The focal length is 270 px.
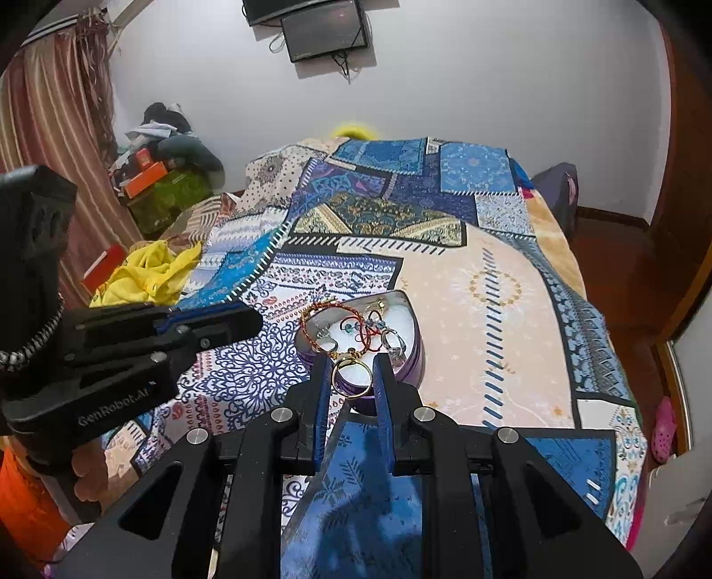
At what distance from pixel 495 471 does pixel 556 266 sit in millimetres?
487

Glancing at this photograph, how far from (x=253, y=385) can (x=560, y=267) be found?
0.52 metres

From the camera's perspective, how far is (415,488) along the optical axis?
13.1 cm

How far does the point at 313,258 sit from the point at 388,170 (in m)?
0.47

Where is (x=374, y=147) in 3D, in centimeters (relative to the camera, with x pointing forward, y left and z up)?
(76.2, -8.7, 45.3)

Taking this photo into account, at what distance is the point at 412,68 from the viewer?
0.97 metres

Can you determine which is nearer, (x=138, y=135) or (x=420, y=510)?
(x=420, y=510)

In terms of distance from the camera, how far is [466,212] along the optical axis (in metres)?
0.54

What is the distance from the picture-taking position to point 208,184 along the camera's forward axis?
163.3cm

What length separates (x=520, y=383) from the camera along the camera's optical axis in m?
0.16

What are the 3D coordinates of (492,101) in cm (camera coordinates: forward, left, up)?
(97.7, -72.7, 96.5)

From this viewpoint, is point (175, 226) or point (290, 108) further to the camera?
point (290, 108)

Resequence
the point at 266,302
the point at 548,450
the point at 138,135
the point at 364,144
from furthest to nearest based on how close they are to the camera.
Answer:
1. the point at 138,135
2. the point at 364,144
3. the point at 266,302
4. the point at 548,450

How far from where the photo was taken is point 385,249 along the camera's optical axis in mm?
331

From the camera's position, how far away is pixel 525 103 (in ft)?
3.00

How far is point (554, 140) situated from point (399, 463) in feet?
5.55

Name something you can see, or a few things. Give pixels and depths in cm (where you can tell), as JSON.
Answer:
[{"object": "gold ring", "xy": [351, 374]}, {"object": "purple heart-shaped tin", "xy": [411, 364], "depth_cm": 17.4}, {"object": "patchwork bedspread", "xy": [481, 290], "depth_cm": 24.6}, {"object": "wall screen", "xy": [324, 29]}, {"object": "pink shoe", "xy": [663, 430]}, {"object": "red-gold bracelet", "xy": [329, 311]}]

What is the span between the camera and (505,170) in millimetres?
564
